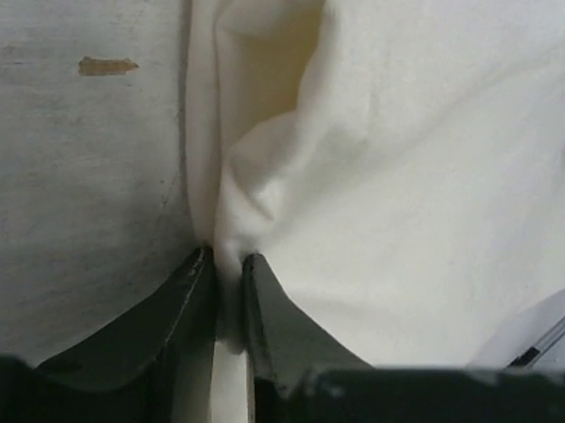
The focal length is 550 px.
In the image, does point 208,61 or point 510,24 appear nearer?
point 208,61

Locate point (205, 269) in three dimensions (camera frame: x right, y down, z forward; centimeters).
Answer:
(-1.8, 1.4, 12.9)

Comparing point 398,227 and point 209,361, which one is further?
point 398,227

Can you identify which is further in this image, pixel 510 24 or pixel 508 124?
pixel 508 124

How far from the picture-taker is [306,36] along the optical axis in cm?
11.5

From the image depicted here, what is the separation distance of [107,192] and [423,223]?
12.4cm

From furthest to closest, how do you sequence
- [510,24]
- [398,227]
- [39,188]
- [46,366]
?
1. [398,227]
2. [510,24]
3. [39,188]
4. [46,366]

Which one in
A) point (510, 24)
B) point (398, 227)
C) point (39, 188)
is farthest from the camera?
point (398, 227)

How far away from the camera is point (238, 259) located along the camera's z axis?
0.14 meters

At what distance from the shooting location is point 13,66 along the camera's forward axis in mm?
89

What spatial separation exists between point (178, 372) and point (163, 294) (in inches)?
0.87

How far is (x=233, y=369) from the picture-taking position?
6.08 inches

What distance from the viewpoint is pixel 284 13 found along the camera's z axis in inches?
4.32

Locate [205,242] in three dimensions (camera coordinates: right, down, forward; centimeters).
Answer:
(-2.1, 0.8, 14.5)

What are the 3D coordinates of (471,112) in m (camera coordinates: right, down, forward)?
(0.060, -0.032, 0.179)

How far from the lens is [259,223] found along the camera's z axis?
0.429 feet

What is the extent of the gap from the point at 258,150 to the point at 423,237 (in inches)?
4.19

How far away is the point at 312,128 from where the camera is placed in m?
0.12

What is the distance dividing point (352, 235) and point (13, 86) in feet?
0.36

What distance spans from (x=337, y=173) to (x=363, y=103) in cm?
2.3

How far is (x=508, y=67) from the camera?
15.4cm

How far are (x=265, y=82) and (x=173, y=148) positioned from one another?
0.084 feet

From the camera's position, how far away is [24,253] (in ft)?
0.36
